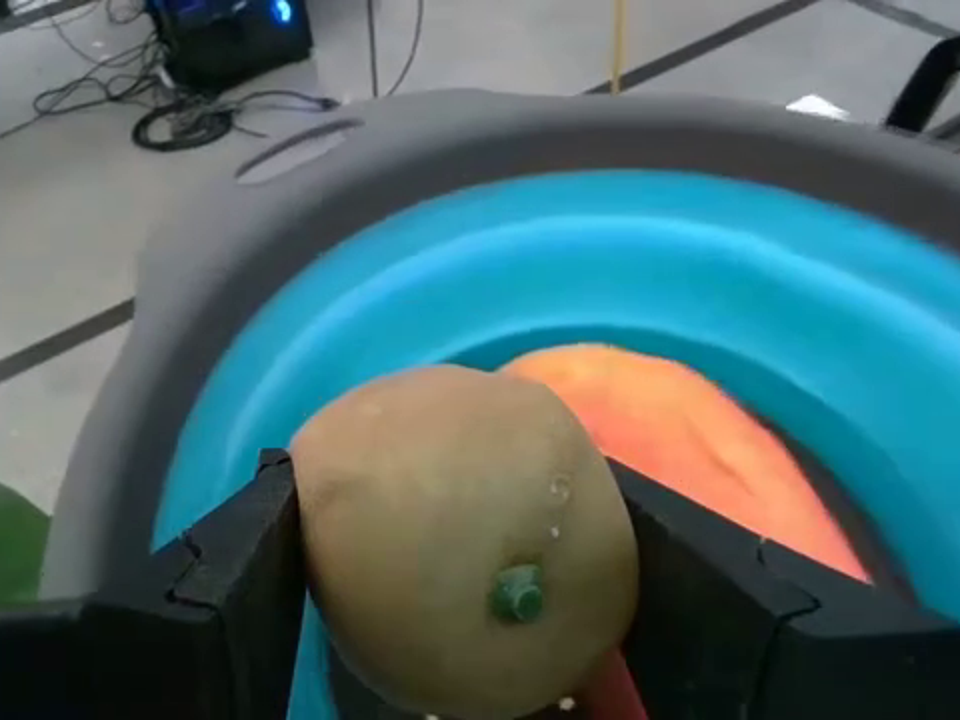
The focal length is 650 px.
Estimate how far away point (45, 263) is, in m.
1.781
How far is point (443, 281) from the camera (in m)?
0.164
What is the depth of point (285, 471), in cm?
9.8
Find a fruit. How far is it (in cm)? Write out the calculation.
Position in the image: (469, 533)
Endpoints: (308, 567), (628, 518)
Apparent size = sqrt((628 - 308)^2 + (567 - 518)^2) = 324 px
Real size ≈ 4.4 cm
Distance = focal length * real size / apparent size = 650 * 4.4 / 324 = 8.8 cm
